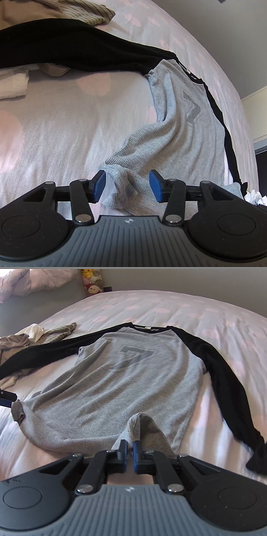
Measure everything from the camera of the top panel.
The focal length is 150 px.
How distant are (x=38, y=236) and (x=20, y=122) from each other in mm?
152

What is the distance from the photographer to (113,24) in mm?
335

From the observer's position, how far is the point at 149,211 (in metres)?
0.194

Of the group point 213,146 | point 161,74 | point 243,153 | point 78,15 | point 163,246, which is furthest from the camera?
point 243,153

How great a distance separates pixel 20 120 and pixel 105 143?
0.119m

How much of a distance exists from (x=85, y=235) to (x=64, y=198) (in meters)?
0.047

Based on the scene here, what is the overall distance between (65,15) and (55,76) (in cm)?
9.8

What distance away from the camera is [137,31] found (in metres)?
0.394

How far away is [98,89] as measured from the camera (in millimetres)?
233

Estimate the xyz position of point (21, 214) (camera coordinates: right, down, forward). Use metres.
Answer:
(-0.053, 0.038, 0.051)

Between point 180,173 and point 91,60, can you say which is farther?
point 180,173

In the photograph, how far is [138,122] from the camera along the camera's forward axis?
26.0 centimetres

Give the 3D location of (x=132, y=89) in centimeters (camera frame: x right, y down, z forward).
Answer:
(-0.2, -8.4, 28.1)

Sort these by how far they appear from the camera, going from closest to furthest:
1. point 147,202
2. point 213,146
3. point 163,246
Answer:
point 163,246, point 147,202, point 213,146

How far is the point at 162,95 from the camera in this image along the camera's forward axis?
1.055 ft

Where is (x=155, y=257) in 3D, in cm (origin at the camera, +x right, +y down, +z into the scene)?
(0.8, 4.3, 4.0)

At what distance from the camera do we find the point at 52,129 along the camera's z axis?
0.553 ft

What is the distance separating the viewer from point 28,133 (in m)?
0.149

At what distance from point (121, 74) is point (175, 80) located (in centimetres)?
18.4

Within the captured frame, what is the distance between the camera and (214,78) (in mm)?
724

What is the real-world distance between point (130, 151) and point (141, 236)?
165 mm

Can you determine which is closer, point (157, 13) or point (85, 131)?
point (85, 131)
